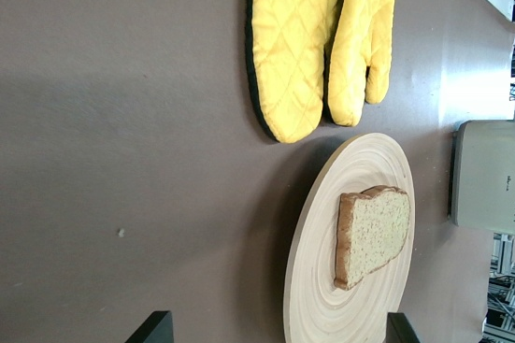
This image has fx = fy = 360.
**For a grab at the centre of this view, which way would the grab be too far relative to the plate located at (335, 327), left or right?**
left

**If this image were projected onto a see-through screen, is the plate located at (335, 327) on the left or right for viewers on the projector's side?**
right

